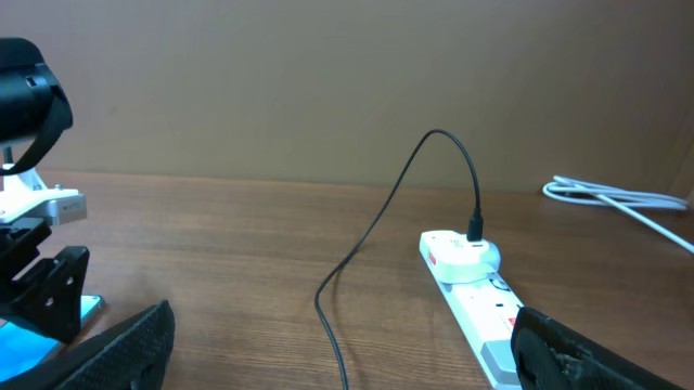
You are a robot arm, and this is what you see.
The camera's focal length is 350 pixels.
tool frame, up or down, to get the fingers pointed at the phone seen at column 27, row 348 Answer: Down
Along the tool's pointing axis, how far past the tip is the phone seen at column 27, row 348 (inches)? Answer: 5.6in
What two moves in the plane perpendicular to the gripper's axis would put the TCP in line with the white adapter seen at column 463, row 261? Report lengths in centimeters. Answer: 11.7cm right and 13.4cm down
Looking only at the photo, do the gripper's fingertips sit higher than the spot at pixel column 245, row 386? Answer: Yes
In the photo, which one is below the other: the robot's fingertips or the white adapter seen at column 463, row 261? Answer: The robot's fingertips
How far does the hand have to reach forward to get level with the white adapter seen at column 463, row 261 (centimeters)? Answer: 21.8cm
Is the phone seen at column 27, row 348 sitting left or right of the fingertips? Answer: Left
